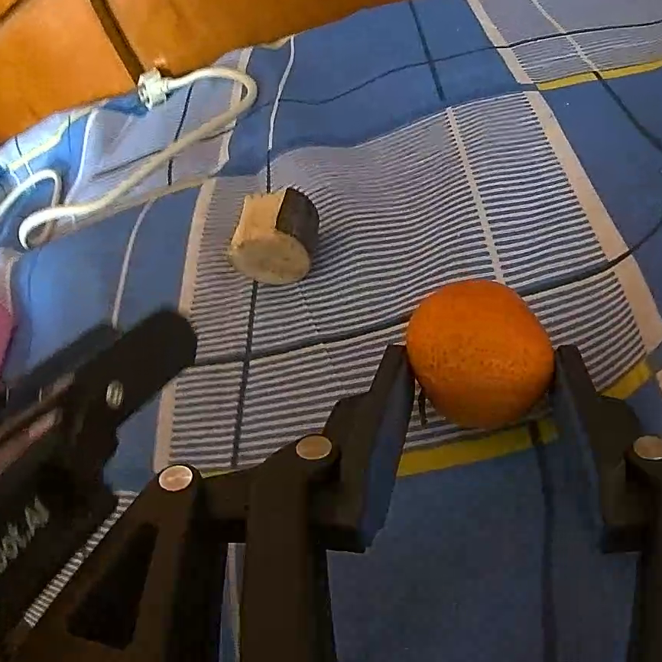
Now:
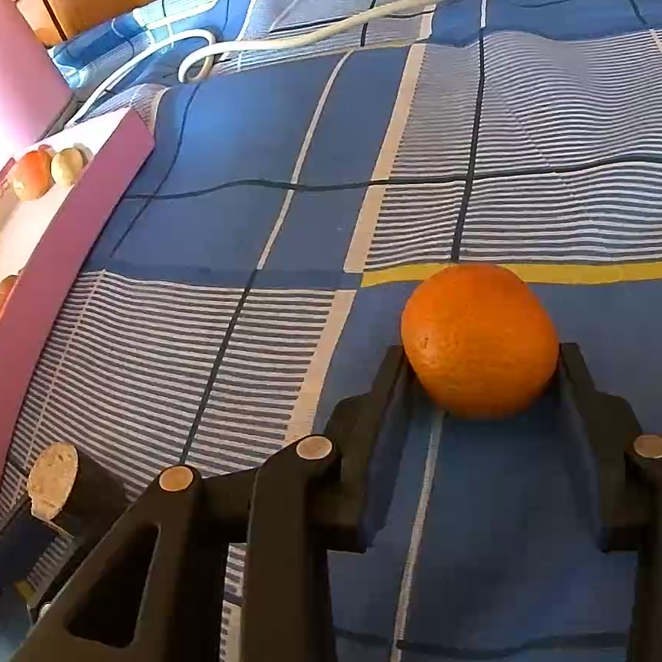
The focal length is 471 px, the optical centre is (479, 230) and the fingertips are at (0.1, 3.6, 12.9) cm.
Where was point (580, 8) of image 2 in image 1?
[376, 94]
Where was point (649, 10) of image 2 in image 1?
[452, 78]
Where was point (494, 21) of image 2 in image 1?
[283, 135]
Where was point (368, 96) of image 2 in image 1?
[163, 257]
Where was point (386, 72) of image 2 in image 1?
[179, 223]
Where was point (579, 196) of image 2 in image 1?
[343, 378]
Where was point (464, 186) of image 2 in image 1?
[242, 370]
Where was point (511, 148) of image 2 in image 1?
[285, 313]
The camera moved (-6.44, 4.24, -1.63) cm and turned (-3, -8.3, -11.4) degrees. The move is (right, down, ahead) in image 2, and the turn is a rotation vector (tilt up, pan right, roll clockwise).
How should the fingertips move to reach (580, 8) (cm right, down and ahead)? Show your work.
Same point in image 1: (376, 94)
Lens distortion: too large to triangulate
Depth by eye ≈ 25.7 cm
Right of the camera ≈ 6.1 cm
Down from the camera ≈ -13.4 cm
From the fingertips = (right, down, depth) - fingertips = (6.1, -13.4, 25.7) - (0.1, 3.6, 12.9) = (6.0, -17.0, 12.8) cm
If I closed now, would that point be between the fingertips? no
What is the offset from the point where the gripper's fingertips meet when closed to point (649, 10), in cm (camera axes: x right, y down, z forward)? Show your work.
Same point in image 1: (452, 78)
Lens distortion: too large to triangulate
Depth by eye ≈ 24.9 cm
Right of the camera ≈ 10.3 cm
Down from the camera ≈ -13.3 cm
From the fingertips = (right, down, depth) - fingertips = (10.3, -13.3, 24.9) - (0.1, 3.6, 12.9) = (10.2, -16.9, 12.0) cm
If I closed now, would that point be between the fingertips? no
